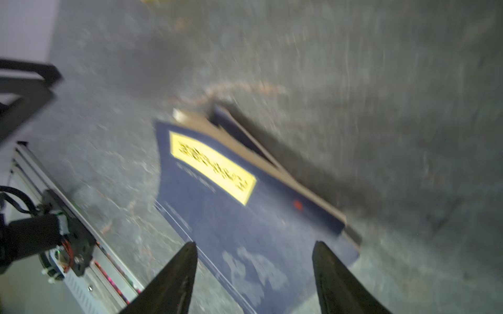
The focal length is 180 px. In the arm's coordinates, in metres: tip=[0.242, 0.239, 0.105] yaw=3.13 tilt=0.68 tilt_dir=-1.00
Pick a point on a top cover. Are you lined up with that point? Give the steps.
Top cover: pixel (244, 212)
Going straight down, the gripper lands at: (282, 219)
Gap right in the image ~ -0.037 m
Gap up in the image ~ 0.003 m
Image right, in the arm's axes = (cos(yaw), sin(yaw)) = (cos(3.13), sin(3.13)) = (-1.000, 0.012)
Image up, in the arm's axes = (-sin(yaw), cos(yaw)) = (-0.012, -1.000)
Move = gap right * image right + gap up * image up = -0.037 * (-1.000, 0.012) + 0.003 * (-0.012, -1.000) = (0.037, -0.003) m
Goal = tip + move = (0.242, 0.239) + (0.037, -0.003) = (0.279, 0.236) m
Length of the move = sqrt(0.037**2 + (-0.003)**2) = 0.037 m
Lined up (within 0.02 m)? 0.037 >= 0.02, so no
